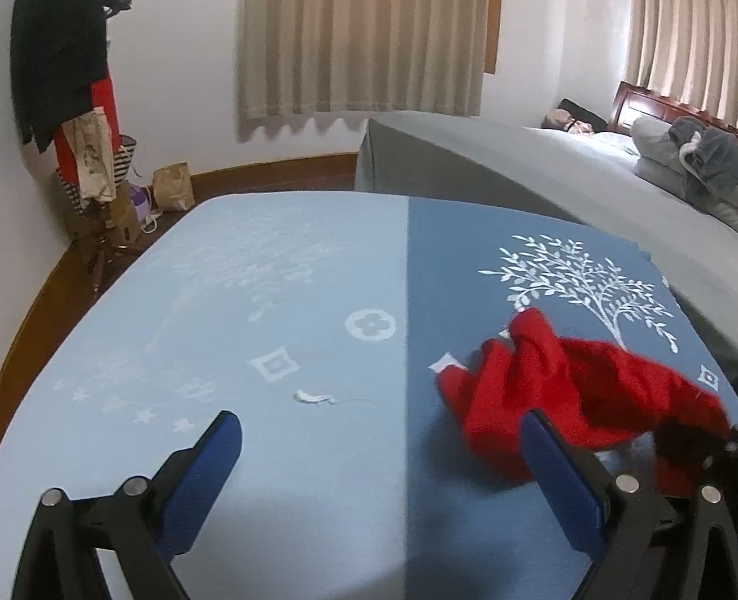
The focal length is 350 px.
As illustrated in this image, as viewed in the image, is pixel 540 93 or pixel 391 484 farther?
pixel 540 93

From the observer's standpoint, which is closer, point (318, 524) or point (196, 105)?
point (318, 524)

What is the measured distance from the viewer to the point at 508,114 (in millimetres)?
2234

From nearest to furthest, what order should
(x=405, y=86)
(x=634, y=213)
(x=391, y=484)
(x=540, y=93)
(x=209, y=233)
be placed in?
(x=391, y=484) → (x=209, y=233) → (x=634, y=213) → (x=405, y=86) → (x=540, y=93)

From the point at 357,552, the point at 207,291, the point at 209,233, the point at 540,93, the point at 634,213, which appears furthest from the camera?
the point at 540,93

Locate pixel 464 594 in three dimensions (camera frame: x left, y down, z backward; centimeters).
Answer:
(-3.8, 11.8, -9.8)

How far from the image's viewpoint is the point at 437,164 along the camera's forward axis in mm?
1089

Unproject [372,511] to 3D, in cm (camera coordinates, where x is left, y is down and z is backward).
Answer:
(-0.1, 9.2, -13.1)

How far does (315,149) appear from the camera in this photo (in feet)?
6.346

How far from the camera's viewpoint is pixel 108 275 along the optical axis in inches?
43.47

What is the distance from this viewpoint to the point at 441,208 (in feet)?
1.275

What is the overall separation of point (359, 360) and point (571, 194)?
753 mm

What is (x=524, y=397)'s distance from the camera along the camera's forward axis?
5.62 inches

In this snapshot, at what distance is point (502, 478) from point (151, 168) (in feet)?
6.980

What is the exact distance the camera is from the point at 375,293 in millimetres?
257

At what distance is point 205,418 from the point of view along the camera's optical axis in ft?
0.538

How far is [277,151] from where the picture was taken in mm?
1860

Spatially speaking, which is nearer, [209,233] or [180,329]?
[180,329]

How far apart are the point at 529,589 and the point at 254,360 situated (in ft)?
0.631

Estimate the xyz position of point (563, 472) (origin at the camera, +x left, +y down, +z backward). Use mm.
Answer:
(-52, 46, -74)

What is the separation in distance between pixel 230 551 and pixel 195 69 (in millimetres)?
2047

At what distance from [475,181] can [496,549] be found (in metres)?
0.968

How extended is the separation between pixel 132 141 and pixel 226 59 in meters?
0.695
